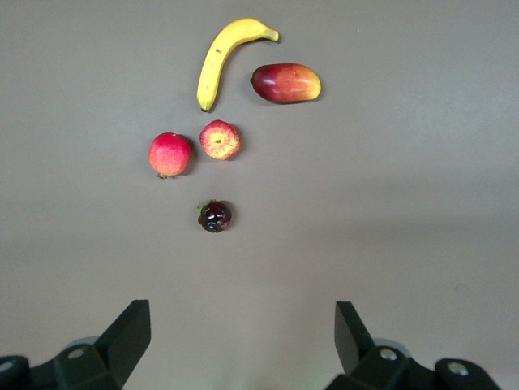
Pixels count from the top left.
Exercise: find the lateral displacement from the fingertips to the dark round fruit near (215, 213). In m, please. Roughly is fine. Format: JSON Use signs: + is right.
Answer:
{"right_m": -0.08}
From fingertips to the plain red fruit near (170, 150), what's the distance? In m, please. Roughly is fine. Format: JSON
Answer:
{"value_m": 0.45}
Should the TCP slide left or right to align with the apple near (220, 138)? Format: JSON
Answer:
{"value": "left"}
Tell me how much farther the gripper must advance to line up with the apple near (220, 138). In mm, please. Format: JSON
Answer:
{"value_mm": 398}
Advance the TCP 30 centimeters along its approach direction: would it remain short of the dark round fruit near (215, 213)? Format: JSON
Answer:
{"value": true}
